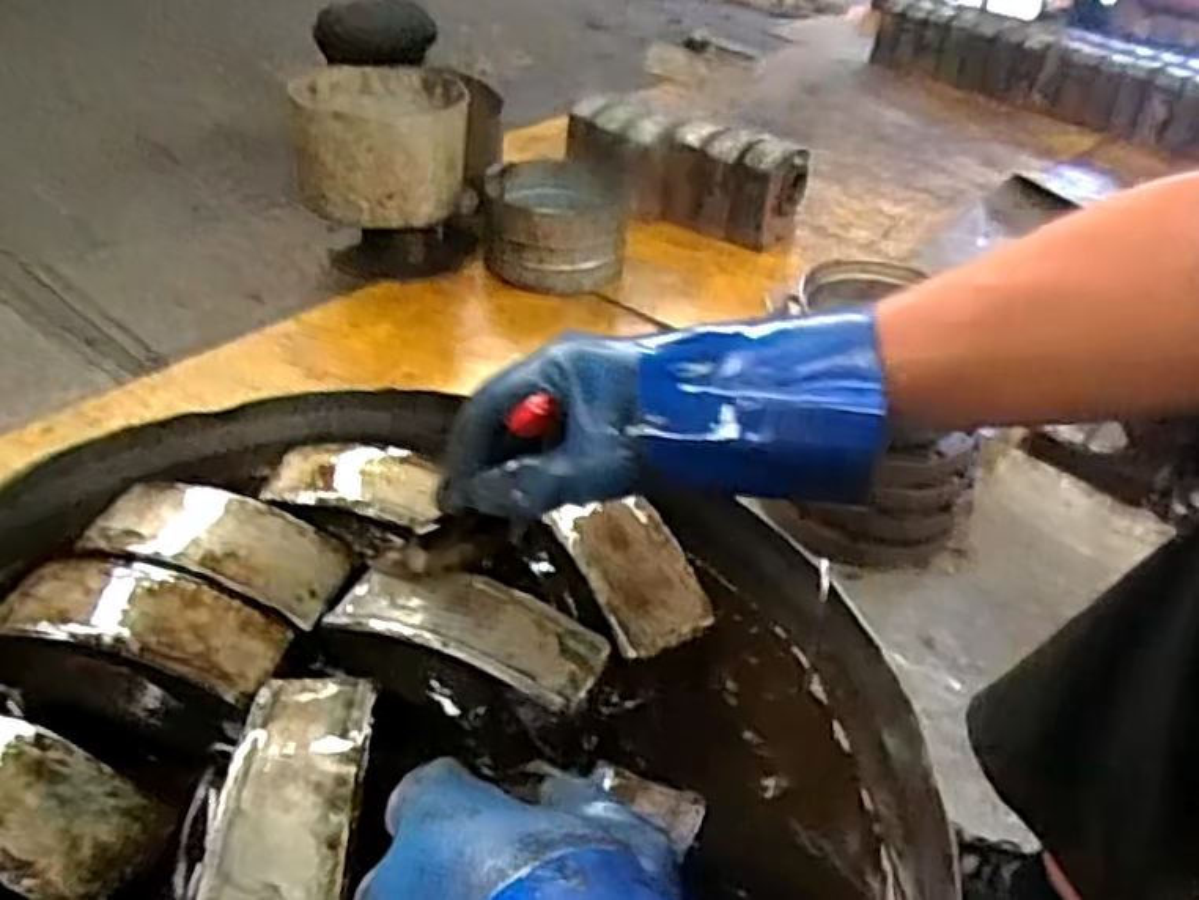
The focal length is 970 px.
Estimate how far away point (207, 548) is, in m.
0.568
